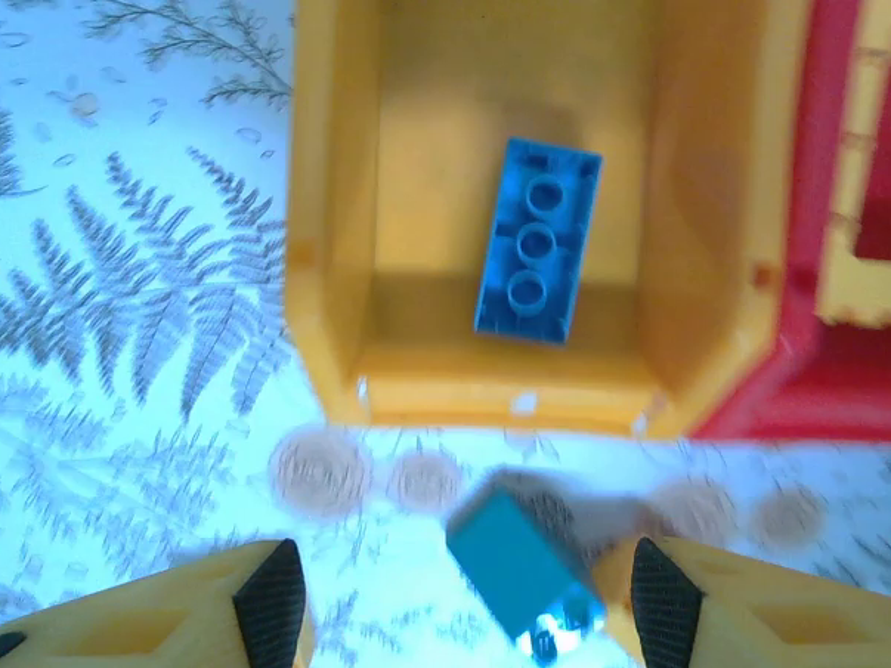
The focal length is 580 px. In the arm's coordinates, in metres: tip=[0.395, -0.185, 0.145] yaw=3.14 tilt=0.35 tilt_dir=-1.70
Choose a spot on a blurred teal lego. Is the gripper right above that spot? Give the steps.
Blurred teal lego: pixel (525, 569)
Spot straight below the gripper: (450, 428)
Gap right in the picture ≈ 0.026 m
Gap up in the picture ≈ -0.054 m
Picture right, in the arm's axes = (cos(yaw), sin(yaw)) = (cos(3.14), sin(3.14)) = (-1.000, 0.002)
Picture up, in the arm's axes = (-sin(yaw), cos(yaw)) = (-0.002, -1.000)
Move = gap right × picture right + gap up × picture up = 0.026 × (-1.000, 0.002) + (-0.054) × (-0.002, -1.000) = (-0.026, 0.054) m
Goal = tip + move = (0.395, -0.185) + (-0.026, 0.054) = (0.369, -0.131) m
Length of the move = √((-0.026)² + 0.054²) = 0.060 m
Lined up (within 0.02 m)? 0.060 ≥ 0.02, so no
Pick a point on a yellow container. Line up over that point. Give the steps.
Yellow container: pixel (479, 368)
Spot straight below the gripper: (450, 428)
Gap right in the picture ≈ 0.010 m
Gap up in the picture ≈ 0.020 m
Picture right, in the arm's axes = (cos(yaw), sin(yaw)) = (cos(3.14), sin(3.14)) = (-1.000, 0.002)
Picture up, in the arm's axes = (-sin(yaw), cos(yaw)) = (-0.002, -1.000)
Move = gap right × picture right + gap up × picture up = 0.010 × (-1.000, 0.002) + 0.020 × (-0.002, -1.000) = (-0.010, -0.020) m
Goal = tip + move = (0.395, -0.185) + (-0.010, -0.020) = (0.385, -0.205) m
Length of the move = √((-0.010)² + (-0.020)²) = 0.022 m
Lined up to begin with (within 0.02 m)? 0.022 ≥ 0.02, so no
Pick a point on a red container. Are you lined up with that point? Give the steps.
Red container: pixel (806, 384)
Spot straight below the gripper: (450, 428)
Gap right in the picture ≈ 0.113 m
Gap up in the picture ≈ 0.013 m
Picture right, in the arm's axes = (cos(yaw), sin(yaw)) = (cos(3.14), sin(3.14)) = (-1.000, 0.002)
Picture up, in the arm's axes = (-sin(yaw), cos(yaw)) = (-0.002, -1.000)
Move = gap right × picture right + gap up × picture up = 0.113 × (-1.000, 0.002) + 0.013 × (-0.002, -1.000) = (-0.113, -0.013) m
Goal = tip + move = (0.395, -0.185) + (-0.113, -0.013) = (0.282, -0.198) m
Length of the move = √((-0.113)² + (-0.013)²) = 0.114 m
Lined up (within 0.02 m)? 0.114 ≥ 0.02, so no
